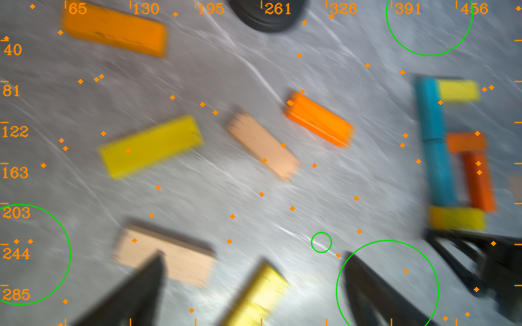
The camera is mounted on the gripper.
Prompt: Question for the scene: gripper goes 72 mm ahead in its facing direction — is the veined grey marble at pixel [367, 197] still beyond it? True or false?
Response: true

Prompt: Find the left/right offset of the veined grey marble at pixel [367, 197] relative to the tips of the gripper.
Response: 156 mm to the right

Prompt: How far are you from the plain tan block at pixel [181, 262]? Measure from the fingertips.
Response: 119 mm

